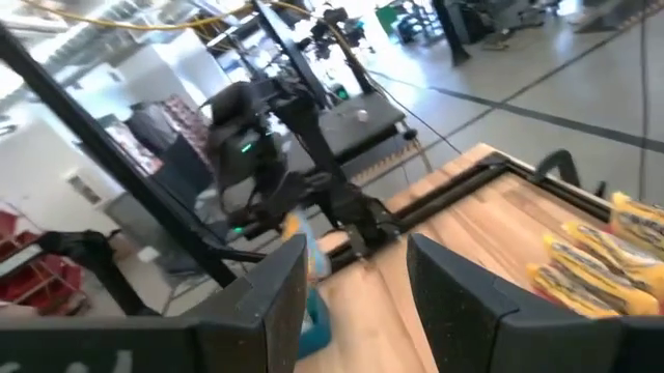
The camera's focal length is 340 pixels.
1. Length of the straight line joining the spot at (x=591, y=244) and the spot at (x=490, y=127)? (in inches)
It comes to 101.9 in.
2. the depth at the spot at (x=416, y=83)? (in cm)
Around 478.5 cm.
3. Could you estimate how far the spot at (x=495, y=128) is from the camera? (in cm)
I'd say 269.8 cm.
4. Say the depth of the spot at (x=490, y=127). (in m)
The spot at (x=490, y=127) sits about 2.763 m away.
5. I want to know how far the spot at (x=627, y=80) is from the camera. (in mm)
About 2278 mm.
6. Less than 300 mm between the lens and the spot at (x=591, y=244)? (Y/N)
N.
